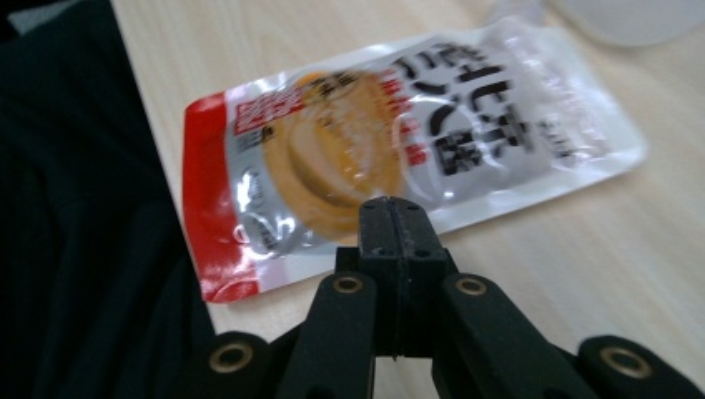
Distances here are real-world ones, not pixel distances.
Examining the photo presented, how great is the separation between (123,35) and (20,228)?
0.407ft

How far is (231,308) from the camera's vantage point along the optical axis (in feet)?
0.435

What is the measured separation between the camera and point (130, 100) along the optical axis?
26.5 cm

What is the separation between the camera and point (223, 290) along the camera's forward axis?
130 mm

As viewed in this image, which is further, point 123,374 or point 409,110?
point 123,374

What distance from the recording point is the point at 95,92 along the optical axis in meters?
0.258

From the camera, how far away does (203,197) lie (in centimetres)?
13.7

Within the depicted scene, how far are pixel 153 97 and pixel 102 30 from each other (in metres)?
0.144

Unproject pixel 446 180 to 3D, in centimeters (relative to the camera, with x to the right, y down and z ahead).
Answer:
(3.4, -0.7, 12.9)

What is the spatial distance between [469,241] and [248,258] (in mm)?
80

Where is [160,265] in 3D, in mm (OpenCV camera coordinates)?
(-119, 41, 223)

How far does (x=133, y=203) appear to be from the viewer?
0.783 ft

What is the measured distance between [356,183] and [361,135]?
18mm

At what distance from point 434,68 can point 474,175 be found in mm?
44

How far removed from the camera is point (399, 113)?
13.2 cm

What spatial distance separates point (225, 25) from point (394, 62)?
0.349ft

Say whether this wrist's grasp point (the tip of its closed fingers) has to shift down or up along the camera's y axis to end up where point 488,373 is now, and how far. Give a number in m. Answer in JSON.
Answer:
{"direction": "down", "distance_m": 0.018}

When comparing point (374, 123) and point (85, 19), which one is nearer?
point (374, 123)

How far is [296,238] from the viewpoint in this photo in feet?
0.427

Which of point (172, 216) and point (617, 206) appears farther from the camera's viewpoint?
point (172, 216)

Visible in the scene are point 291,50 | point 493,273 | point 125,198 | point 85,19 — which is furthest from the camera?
point 85,19

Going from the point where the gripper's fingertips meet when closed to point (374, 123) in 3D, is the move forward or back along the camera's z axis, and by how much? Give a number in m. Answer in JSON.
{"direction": "forward", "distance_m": 0.019}

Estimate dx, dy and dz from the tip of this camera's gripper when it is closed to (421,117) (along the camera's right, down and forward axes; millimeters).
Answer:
(16, -36, 19)

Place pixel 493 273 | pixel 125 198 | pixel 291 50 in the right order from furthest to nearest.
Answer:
pixel 125 198
pixel 291 50
pixel 493 273

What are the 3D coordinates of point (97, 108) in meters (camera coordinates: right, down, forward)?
(-0.182, -0.065, 0.257)

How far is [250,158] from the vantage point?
13.6cm

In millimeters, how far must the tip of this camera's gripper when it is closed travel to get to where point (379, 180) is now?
20
